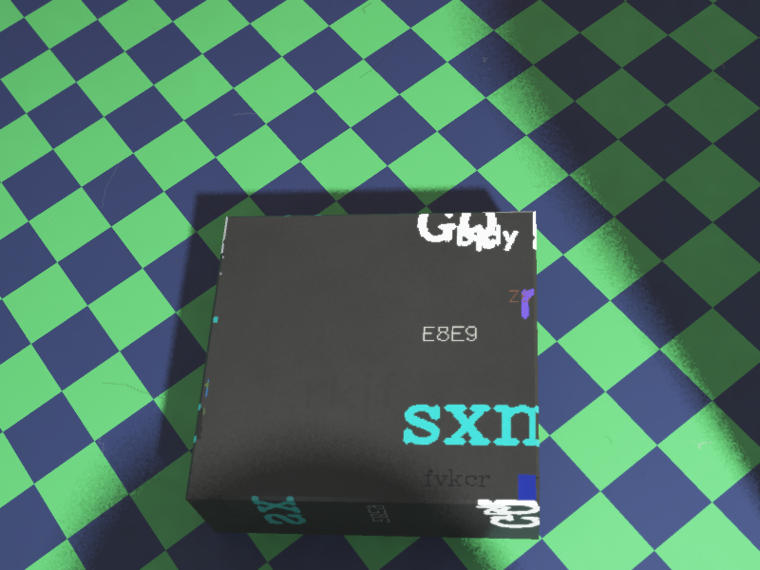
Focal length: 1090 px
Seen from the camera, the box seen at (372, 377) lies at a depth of twenty-six centimetres.
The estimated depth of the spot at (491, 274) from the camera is twenty-seven centimetres.
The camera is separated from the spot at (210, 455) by twenty-six centimetres.
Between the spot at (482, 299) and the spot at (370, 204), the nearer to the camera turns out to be the spot at (482, 299).
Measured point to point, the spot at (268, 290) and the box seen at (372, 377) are four centimetres apart.
